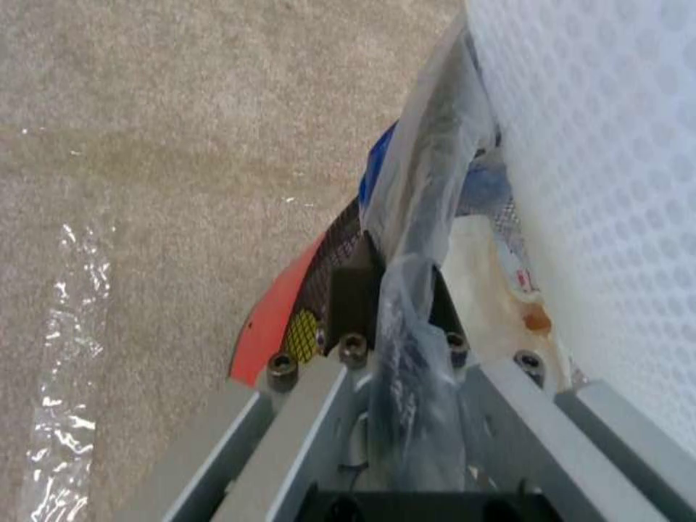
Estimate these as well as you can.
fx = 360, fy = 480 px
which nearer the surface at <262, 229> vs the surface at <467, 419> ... surface at <467, 419>
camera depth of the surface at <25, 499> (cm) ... 26
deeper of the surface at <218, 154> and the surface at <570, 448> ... surface at <218, 154>
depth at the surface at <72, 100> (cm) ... 36
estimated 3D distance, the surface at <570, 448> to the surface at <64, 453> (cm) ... 35
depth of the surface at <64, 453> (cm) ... 28
